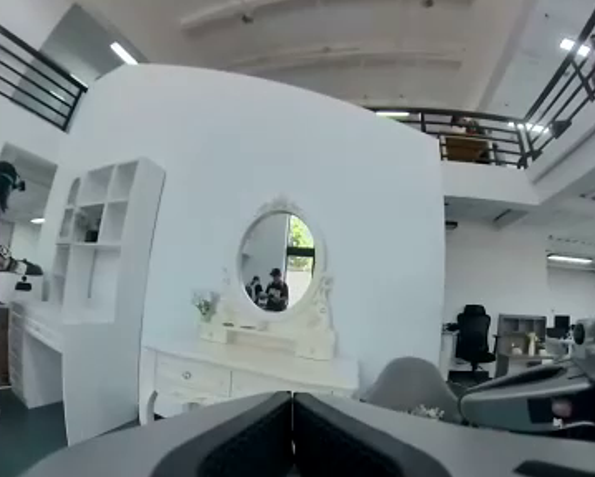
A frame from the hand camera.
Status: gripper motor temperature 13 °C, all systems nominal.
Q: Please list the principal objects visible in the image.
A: Oval mirror, white dressing table, shelving unit, chairs, railings, gripper
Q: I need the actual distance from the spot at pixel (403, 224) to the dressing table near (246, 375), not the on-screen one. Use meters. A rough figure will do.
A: 1.1 m
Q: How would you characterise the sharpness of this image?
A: Somewhat soft, with limited fine detail
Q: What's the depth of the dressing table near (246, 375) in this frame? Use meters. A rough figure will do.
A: 0.9 m
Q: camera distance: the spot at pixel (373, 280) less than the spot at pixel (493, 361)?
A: yes
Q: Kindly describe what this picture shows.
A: A wide-angle view shows a white dressing table with an ornate oval mirror against a white wall in a large indoor space, with a dark gripper in the foreground and office furniture to the right.
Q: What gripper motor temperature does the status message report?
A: 13 °C
